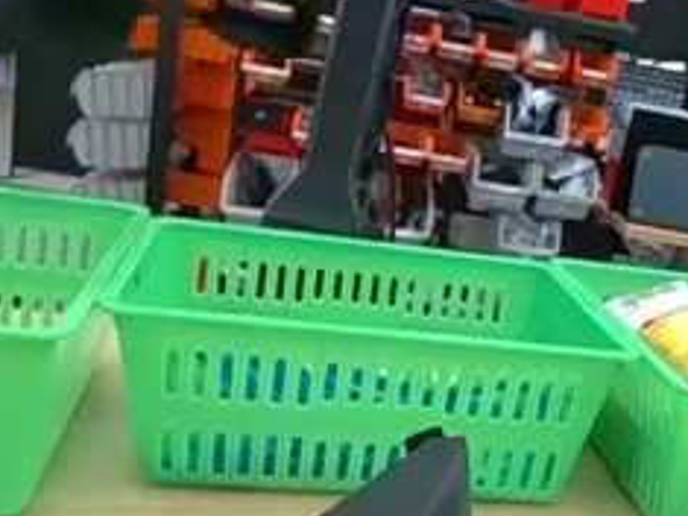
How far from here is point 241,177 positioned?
8.101ft

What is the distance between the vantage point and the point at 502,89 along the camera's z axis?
2151 mm

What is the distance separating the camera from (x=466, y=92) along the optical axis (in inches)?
85.19

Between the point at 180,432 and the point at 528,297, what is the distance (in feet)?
0.516

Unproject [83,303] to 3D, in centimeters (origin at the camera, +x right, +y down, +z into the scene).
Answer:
(-6.4, 1.2, 25.6)

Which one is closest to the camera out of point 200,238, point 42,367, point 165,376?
point 42,367

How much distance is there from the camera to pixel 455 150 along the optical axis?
2195 mm

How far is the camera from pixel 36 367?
23.9 centimetres

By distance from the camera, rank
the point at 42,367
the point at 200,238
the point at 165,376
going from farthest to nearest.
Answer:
the point at 200,238 > the point at 165,376 > the point at 42,367

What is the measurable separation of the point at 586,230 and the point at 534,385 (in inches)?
81.89

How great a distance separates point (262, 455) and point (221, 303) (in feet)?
0.319

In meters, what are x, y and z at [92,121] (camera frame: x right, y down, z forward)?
(-0.626, -0.346, 2.635)

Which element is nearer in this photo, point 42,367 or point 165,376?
point 42,367

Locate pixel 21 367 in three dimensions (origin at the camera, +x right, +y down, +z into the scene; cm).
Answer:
(-7.3, 2.6, 23.9)

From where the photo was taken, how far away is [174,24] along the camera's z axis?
2.538 metres

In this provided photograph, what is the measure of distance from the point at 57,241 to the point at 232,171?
212.1cm

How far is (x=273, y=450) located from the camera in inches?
10.93

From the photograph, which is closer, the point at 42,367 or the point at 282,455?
the point at 42,367

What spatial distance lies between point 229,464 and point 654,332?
15.1cm

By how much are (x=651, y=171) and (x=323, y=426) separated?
1.999m

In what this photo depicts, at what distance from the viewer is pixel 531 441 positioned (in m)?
0.278

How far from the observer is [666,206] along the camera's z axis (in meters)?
2.136
